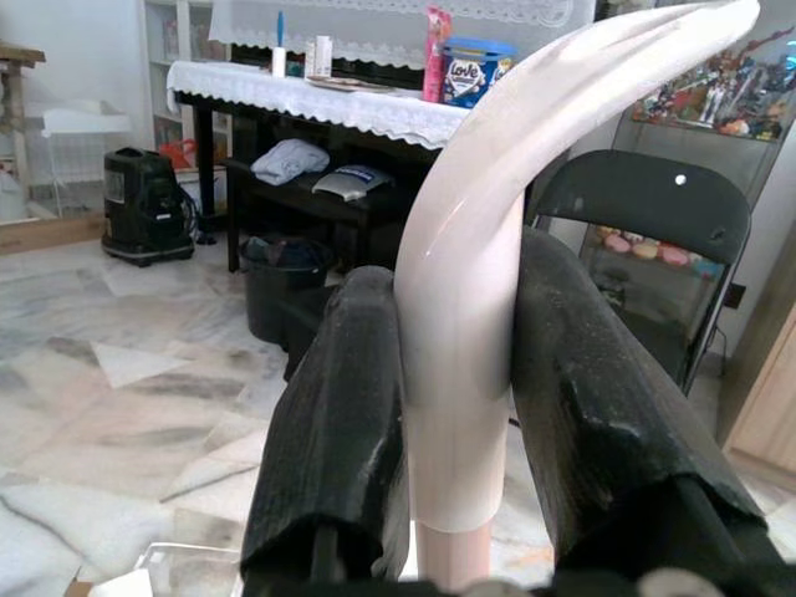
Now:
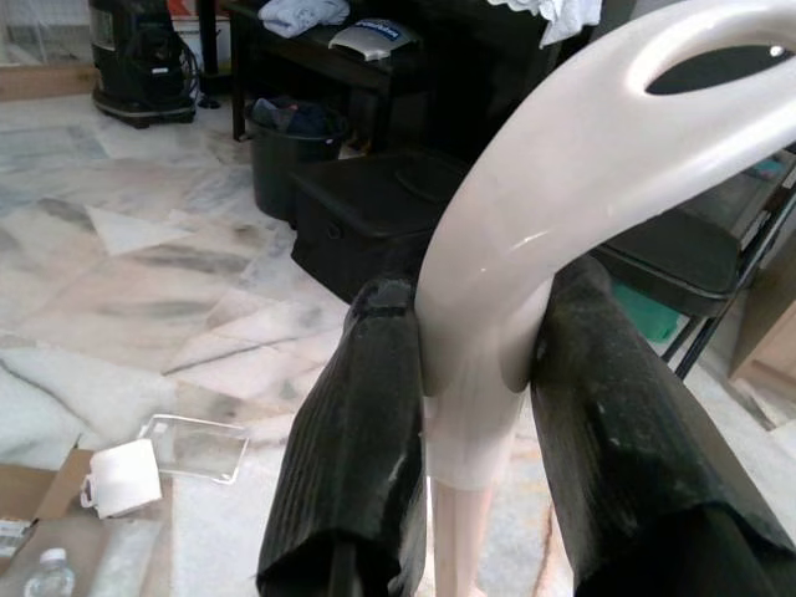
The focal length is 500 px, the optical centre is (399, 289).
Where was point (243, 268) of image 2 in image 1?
[238, 391]
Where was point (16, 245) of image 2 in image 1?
[24, 384]
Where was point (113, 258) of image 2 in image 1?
[115, 390]
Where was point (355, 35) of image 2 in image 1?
[334, 180]
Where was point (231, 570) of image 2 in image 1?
out of view
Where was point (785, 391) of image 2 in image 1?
[767, 478]
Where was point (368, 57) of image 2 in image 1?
[347, 198]
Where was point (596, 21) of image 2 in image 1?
hidden
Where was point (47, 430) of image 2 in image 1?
[44, 569]
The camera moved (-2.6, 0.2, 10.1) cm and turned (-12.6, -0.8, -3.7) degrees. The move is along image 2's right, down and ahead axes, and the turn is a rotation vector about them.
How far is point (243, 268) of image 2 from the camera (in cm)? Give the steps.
In image 1: (238, 391)
Lens distortion: small
With the camera's turn undone = (238, 391) rotated by (12.6, 0.8, 3.7) degrees = (246, 269)
Parallax in x = 246 - 243 = 3 px, too small to triangulate
Estimated depth ≈ 123.5 cm
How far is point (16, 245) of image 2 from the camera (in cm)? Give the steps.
In image 1: (24, 384)
Lens distortion: small
With the camera's turn undone = (24, 384) rotated by (12.6, 0.8, 3.7) degrees = (37, 249)
Parallax in x = 37 - 16 = 21 px
Pixels from centre = 37 - 399 = -362 px
Depth = (focal length * move right - pixels from centre * move ahead) / parallax = (500 * (-2.6) - (-362) * 10.1) / 21 = (-1300 - (-3656.2)) / 21 = 2356.2 / 21 = 112.2 cm
